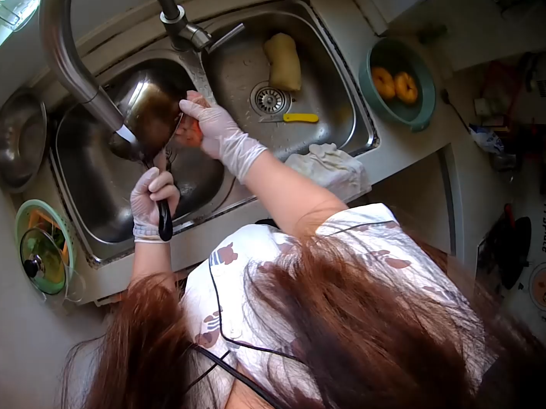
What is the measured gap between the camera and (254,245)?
0.296m

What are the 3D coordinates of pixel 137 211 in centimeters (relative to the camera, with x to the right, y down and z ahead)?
(-21.9, 1.1, 34.0)

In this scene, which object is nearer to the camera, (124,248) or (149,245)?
(149,245)

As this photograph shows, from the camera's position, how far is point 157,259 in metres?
0.342

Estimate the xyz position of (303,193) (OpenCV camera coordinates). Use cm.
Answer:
(4.4, -1.6, 33.3)

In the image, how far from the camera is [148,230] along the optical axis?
1.155ft

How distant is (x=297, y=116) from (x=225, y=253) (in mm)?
472

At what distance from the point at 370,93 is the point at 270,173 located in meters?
0.309

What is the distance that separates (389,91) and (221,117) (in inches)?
15.20

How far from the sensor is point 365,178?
0.506 meters

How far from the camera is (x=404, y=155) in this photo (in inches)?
20.45

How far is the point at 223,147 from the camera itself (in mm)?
348

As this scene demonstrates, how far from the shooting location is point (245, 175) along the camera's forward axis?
1.169 ft

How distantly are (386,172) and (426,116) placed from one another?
6.80 inches

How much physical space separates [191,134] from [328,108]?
41.9 cm

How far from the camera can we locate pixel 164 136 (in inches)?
13.19

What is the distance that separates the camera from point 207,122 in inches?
13.30

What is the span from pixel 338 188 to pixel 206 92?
0.352 m

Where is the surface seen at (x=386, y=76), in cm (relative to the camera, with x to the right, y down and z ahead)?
(27.5, -29.1, 44.7)
